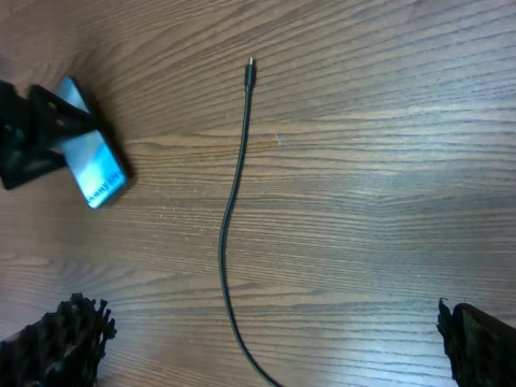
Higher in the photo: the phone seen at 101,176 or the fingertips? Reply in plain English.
In the photo, the phone seen at 101,176 appears higher than the fingertips.
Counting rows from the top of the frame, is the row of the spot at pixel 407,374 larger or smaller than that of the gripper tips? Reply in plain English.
The row number is larger for the spot at pixel 407,374.
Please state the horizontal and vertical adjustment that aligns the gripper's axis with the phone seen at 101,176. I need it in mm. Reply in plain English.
Shift 216mm left and 85mm down.
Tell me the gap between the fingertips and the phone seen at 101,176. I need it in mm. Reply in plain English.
Roughly 390mm.
